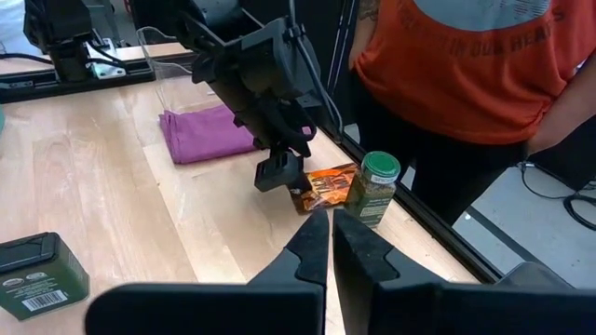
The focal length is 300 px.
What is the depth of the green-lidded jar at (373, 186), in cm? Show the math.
Physical span ≈ 5.2 cm
Opposite edges: (354, 177), (392, 196)
Span in pixels = √((392 - 354)² + (196 - 177)²) = 42 px
Depth = focal length × physical span / span in pixels = 300 × 5.2 / 42 = 37.1 cm
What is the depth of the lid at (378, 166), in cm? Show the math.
Physical span ≈ 4.4 cm
Opposite edges: (362, 164), (400, 170)
Span in pixels = √((400 - 362)² + (170 - 164)²) = 38 px
Depth = focal length × physical span / span in pixels = 300 × 4.4 / 38 = 34.7 cm
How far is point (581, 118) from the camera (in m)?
0.509
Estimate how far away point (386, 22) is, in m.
0.566
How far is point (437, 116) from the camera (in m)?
0.573
